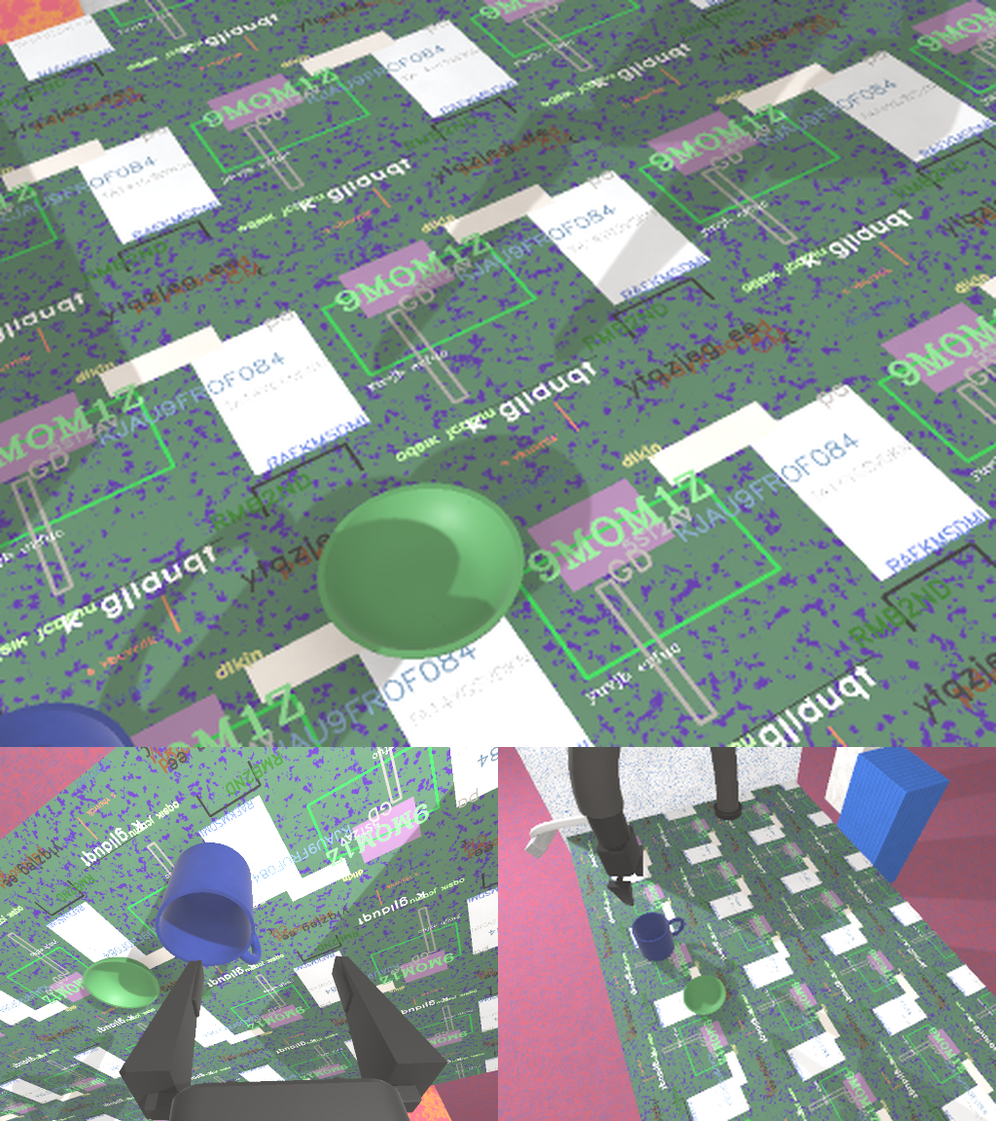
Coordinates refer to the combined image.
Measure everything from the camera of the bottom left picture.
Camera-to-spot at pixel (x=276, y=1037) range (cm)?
48.0
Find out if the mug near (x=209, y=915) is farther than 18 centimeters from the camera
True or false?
true
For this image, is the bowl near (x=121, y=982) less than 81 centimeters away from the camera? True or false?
true
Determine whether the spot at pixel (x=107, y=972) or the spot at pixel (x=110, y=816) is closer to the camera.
spot at pixel (x=110, y=816)
